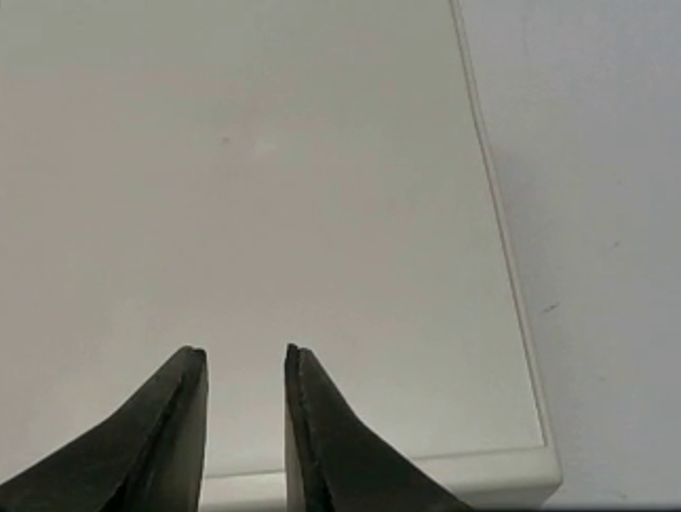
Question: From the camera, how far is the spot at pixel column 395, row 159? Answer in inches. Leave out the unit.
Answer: 9.8

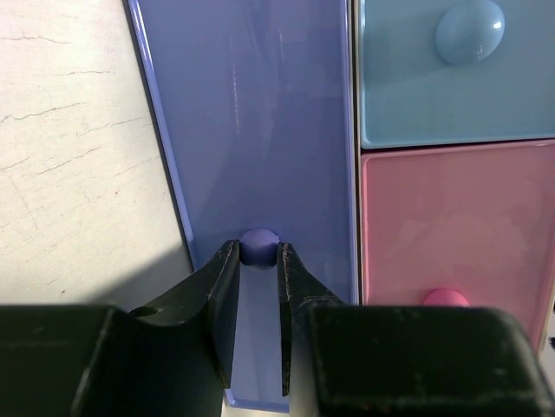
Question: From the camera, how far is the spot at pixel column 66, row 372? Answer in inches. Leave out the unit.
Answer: 1.2

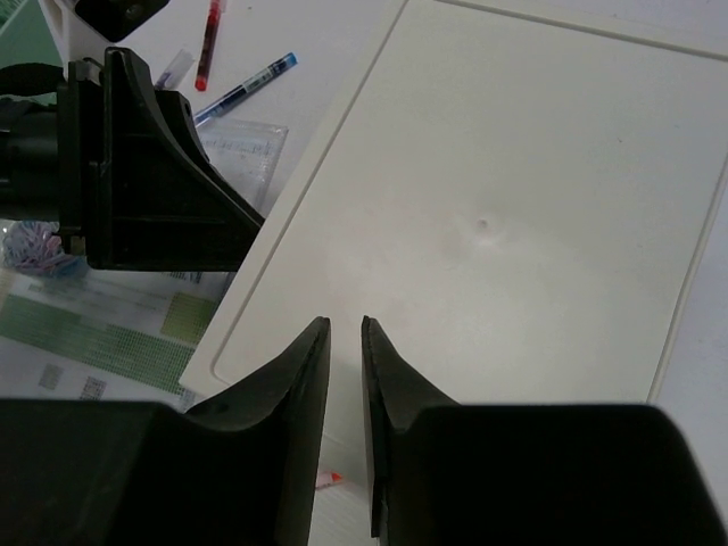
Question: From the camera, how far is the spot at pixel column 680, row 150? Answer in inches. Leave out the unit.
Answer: 7.1

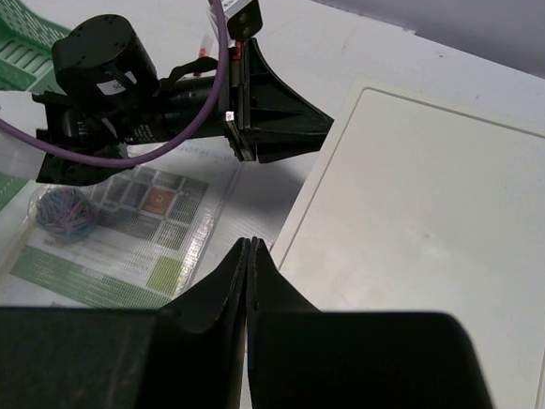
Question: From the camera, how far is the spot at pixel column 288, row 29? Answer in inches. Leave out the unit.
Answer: 22.1

